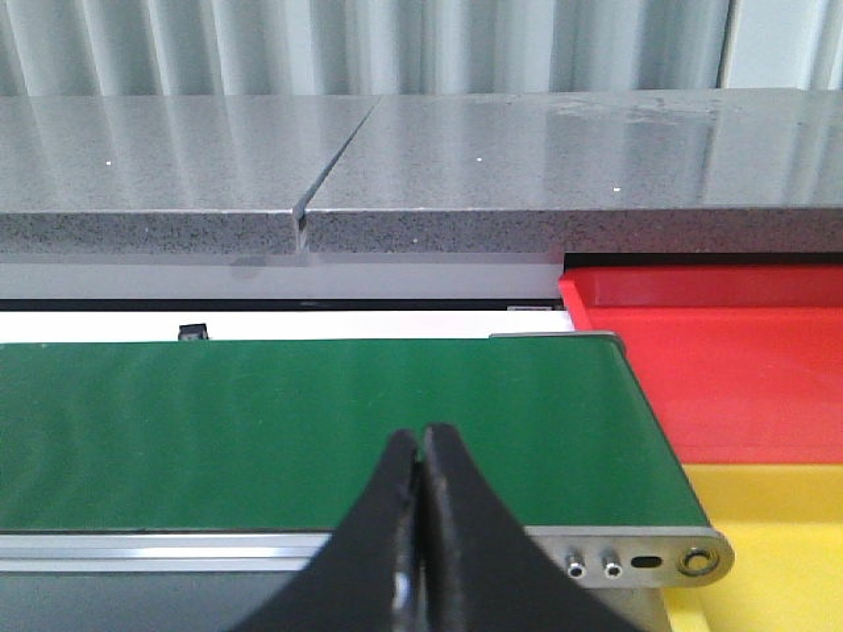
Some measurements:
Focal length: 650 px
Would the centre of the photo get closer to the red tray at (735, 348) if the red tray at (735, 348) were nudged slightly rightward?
No.
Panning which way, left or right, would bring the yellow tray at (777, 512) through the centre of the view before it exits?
Right.
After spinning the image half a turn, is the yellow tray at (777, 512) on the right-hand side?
No.
